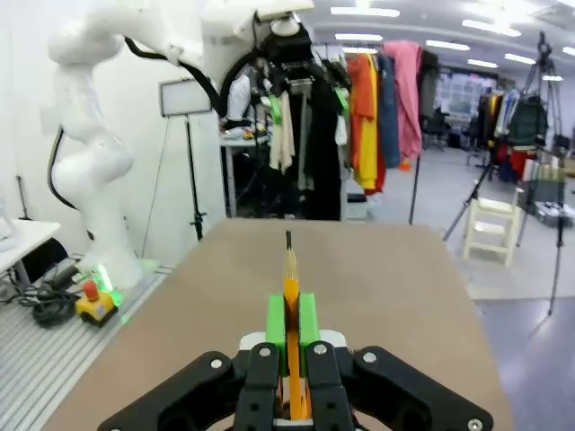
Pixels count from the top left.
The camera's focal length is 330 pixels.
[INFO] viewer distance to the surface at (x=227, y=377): 0.098 m.
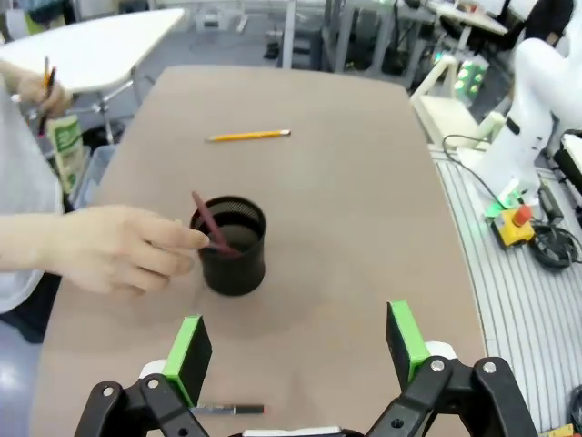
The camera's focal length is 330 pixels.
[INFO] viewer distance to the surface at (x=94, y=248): 0.264 m.
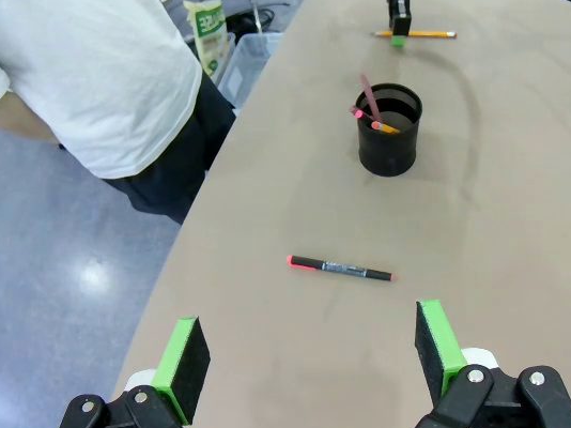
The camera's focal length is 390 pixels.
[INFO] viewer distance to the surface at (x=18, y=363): 1.590 m.
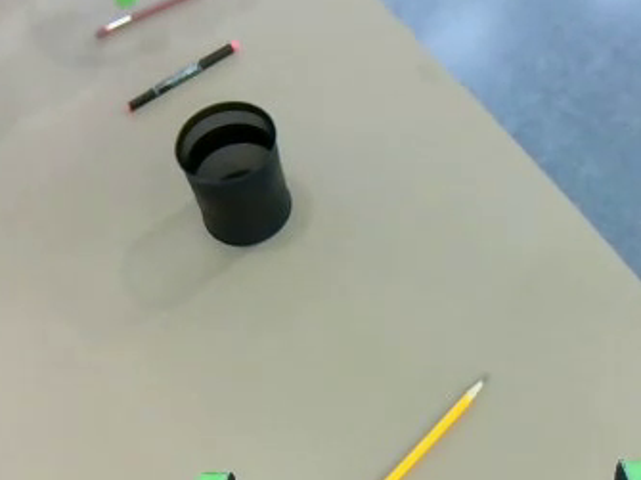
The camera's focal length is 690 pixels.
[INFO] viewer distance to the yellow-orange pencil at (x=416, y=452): 0.502 m.
